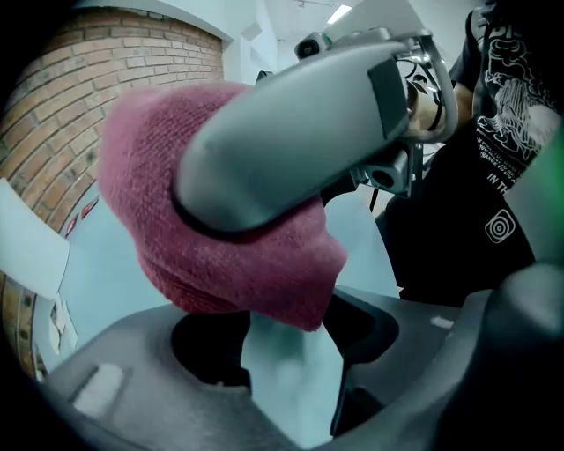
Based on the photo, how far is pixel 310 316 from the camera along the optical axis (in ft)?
0.212

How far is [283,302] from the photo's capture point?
0.194ft

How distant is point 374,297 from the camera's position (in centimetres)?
4.8

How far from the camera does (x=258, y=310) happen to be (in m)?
0.056

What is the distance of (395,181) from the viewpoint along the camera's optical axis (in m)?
0.098

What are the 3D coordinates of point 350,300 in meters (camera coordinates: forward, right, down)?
(0.049, 0.028, 0.034)

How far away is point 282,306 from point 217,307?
3.1 centimetres

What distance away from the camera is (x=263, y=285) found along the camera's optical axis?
54 mm

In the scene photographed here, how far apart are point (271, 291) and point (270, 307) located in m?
0.011

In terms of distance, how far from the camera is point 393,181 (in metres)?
0.100

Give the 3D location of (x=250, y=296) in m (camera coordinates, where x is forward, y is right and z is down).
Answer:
(0.052, -0.015, 0.032)

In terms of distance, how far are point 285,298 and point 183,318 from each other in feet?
0.144

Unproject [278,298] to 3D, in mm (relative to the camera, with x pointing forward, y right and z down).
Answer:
(58, -3, 36)

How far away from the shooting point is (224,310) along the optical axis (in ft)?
0.169

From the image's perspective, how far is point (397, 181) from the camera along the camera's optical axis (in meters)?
0.097
